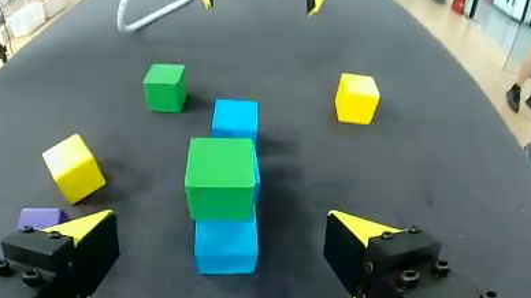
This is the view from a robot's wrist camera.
Question: Applying a synthetic depth-of-field filter focused right near the lens, which would lose less detail, the green cube seen at <221, 178> or the blue cube seen at <237, 116>?
A) the green cube
B) the blue cube
Answer: A)

Question: From the camera's perspective, is 'to the right of the yellow cube seen at <73, 166>' a wrong description of where the blue cube seen at <237, 116> is?
A) yes
B) no
Answer: B)

Question: If this photo were flipped horizontally, which side of the yellow cube seen at <73, 166> would the blue cube seen at <237, 116> appear on, left or right?
A) right
B) left
Answer: B)

Question: Towing the green cube seen at <221, 178> and the blue cube seen at <237, 116> away from the lens together, is the blue cube seen at <237, 116> the trailing one?
A) yes
B) no
Answer: B)

